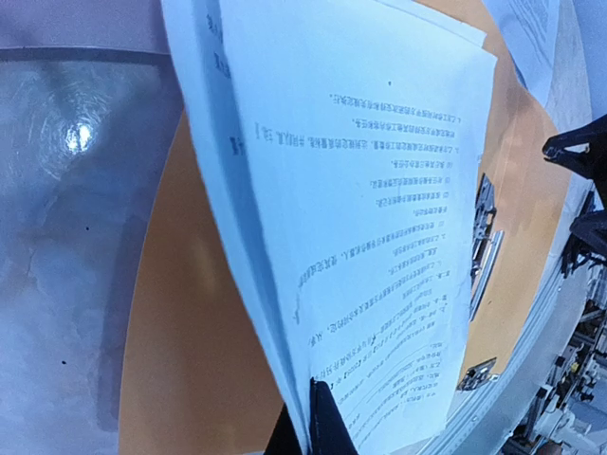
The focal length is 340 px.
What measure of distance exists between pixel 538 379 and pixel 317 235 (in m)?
0.826

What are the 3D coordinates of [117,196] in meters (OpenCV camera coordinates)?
(-0.072, -0.012, 0.114)

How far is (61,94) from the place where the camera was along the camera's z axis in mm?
93

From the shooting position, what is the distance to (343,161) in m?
0.134

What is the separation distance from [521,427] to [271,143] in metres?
1.144

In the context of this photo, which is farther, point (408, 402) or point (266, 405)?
point (408, 402)

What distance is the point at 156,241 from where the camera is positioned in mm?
112

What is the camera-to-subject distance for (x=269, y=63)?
106mm

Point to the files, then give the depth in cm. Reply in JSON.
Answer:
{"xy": [379, 190], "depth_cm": 14.9}

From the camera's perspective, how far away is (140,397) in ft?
0.416

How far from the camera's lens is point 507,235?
27.4cm

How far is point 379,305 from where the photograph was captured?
0.161 m

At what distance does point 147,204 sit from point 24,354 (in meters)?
0.091

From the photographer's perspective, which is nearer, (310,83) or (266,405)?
(310,83)

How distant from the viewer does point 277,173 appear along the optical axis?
11.1cm

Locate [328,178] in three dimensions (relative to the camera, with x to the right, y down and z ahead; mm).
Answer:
(9, -19, 129)

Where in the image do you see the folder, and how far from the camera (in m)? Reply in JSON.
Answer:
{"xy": [191, 332], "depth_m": 0.130}

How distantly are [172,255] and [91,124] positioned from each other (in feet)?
0.192

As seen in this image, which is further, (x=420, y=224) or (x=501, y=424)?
(x=501, y=424)
